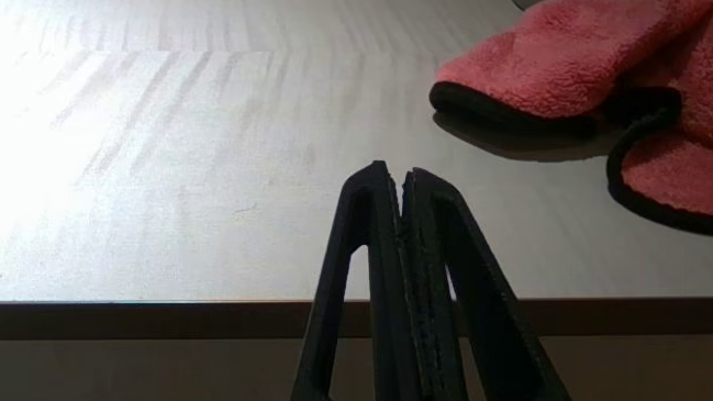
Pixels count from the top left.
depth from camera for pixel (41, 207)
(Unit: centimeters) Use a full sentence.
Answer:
Pixel (41, 207) has a depth from the camera of 29.2 centimeters.
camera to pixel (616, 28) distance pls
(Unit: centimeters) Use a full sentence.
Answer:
The depth of pixel (616, 28) is 33.0 centimeters.
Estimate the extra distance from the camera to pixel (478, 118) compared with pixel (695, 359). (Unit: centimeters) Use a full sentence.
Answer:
Measured from the camera, pixel (478, 118) sits behind pixel (695, 359) by 7.2 centimeters.
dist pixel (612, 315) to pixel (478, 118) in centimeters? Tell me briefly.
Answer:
Straight-line distance, pixel (612, 315) to pixel (478, 118): 12.7 centimeters.
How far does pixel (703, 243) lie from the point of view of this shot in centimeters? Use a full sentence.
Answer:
Relative to the camera, pixel (703, 243) sits at a depth of 29.1 centimeters.
